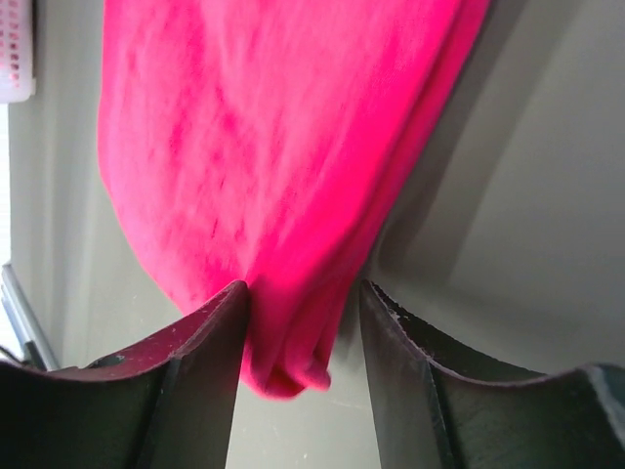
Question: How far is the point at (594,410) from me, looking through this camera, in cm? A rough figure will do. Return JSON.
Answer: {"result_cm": 3}

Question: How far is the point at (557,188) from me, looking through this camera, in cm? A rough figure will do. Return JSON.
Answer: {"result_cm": 11}

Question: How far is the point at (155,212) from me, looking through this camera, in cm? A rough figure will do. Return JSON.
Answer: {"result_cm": 21}

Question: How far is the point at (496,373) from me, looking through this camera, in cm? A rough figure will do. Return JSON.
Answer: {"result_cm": 7}

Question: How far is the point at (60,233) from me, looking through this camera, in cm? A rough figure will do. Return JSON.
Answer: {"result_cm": 44}

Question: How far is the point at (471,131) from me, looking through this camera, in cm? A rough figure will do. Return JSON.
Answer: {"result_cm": 13}

